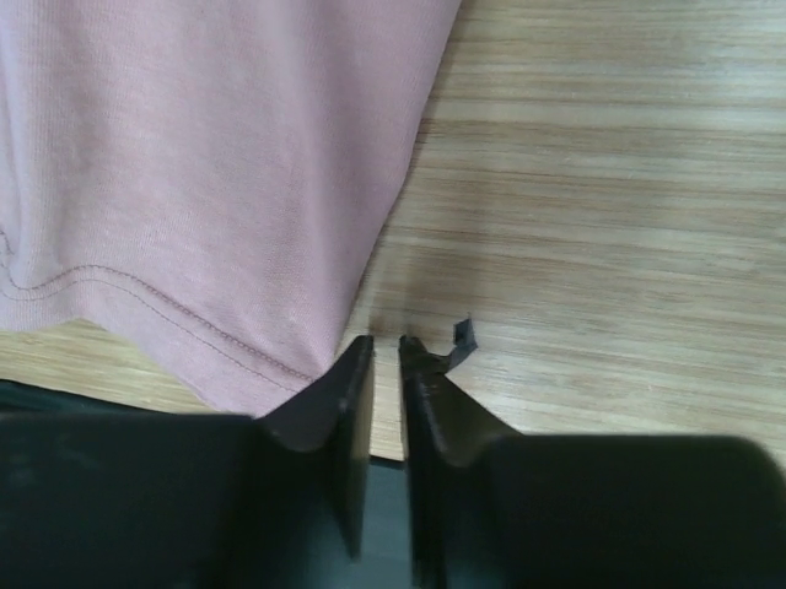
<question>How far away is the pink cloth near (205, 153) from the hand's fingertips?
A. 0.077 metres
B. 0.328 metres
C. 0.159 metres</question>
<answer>A.</answer>
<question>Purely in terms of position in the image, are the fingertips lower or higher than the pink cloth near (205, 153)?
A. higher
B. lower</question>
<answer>B.</answer>
